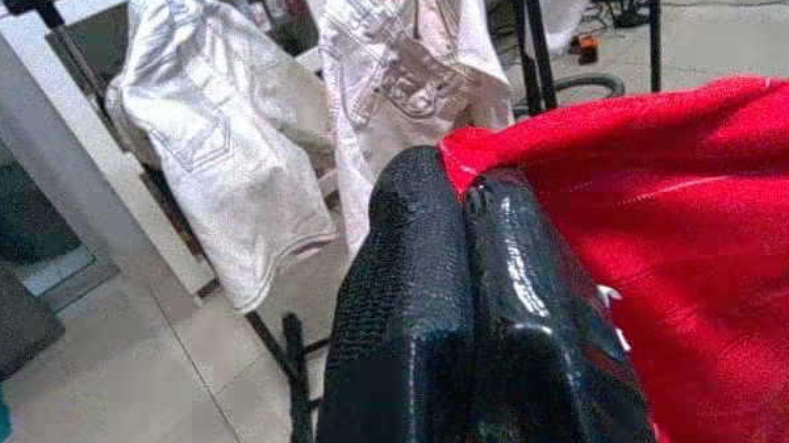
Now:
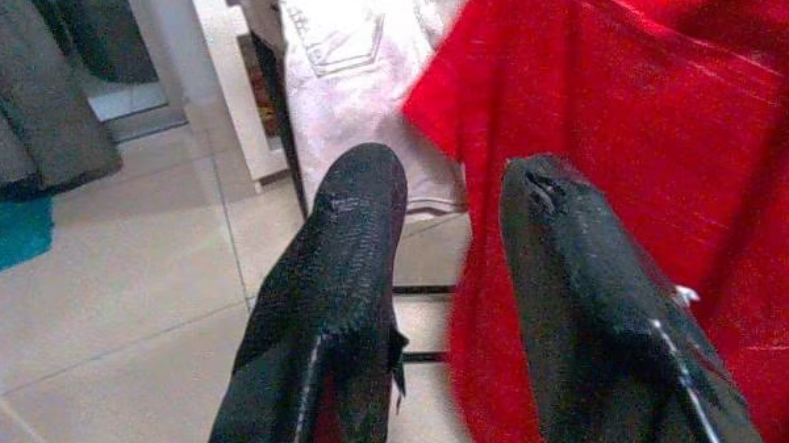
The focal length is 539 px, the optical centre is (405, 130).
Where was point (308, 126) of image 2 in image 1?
[193, 207]
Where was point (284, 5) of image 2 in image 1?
[151, 133]
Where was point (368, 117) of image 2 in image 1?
[237, 189]
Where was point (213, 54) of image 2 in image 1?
[123, 197]
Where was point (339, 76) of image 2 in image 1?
[205, 167]
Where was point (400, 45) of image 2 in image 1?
[247, 134]
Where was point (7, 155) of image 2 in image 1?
out of view
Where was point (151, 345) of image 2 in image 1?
out of view
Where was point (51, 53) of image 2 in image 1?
out of view
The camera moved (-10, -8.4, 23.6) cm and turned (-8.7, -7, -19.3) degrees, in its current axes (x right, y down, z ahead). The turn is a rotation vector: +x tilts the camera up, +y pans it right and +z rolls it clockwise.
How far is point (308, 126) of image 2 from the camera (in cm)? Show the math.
In image 1: (193, 207)
Lens distortion: small
Corrected for the turn = (193, 207) rotated by (8.7, 7, 19.3) degrees = (266, 64)
Disparity in y = 64 - 126 = -62 px
Pixels from centre = 64 - 130 = -66 px
Depth = (focal length * move down - pixels from centre * move ahead) / disparity = (539 * (-8.4) - (-66) * 23.6) / (-62) = (-4527.6 - (-1557.6)) / (-62) = -2970 / (-62) = 47.9 cm
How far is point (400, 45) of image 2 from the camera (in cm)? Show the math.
In image 1: (247, 134)
Lens distortion: small
Corrected for the turn = (247, 134) rotated by (8.7, 7, 19.3) degrees = (334, 13)
Disparity in x = 334 - 400 = -66 px
Pixels from centre = 334 - 405 = -71 px
Depth = (focal length * move right - pixels from centre * move ahead) / disparity = (539 * (-10) - (-71) * 23.6) / (-66) = (-5390 - (-1675.6)) / (-66) = -3714.4 / (-66) = 56.3 cm
